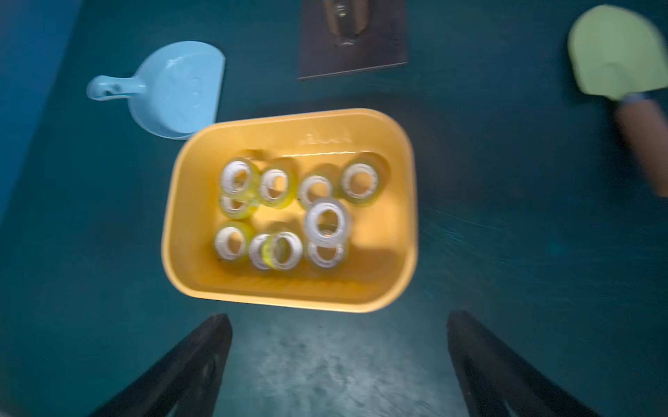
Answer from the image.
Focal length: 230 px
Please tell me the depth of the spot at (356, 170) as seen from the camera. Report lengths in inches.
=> It's 10.2 inches away.
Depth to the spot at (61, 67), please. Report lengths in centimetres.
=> Close to 46.1 centimetres.
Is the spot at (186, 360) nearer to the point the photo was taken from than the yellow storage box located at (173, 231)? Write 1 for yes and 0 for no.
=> 1
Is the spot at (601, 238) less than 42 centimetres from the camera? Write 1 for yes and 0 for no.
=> 1
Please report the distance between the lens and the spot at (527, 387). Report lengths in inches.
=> I'd estimate 2.4 inches.
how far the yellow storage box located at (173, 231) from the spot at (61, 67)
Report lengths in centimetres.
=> About 50.9 centimetres apart.
